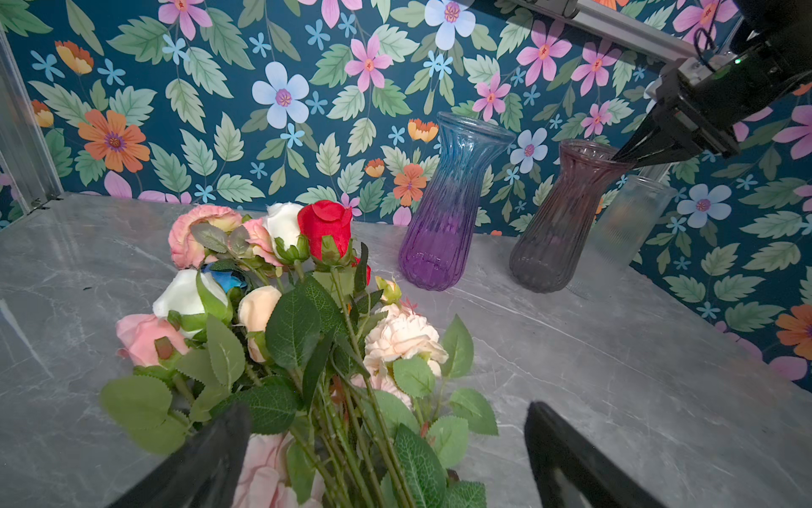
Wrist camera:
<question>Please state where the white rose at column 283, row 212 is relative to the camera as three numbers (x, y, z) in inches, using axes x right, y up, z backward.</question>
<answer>(-4.2, 1.6, -11.2)</answer>
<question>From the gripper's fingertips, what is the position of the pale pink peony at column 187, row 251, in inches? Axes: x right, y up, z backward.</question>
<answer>(-7.7, 2.2, -7.2)</answer>
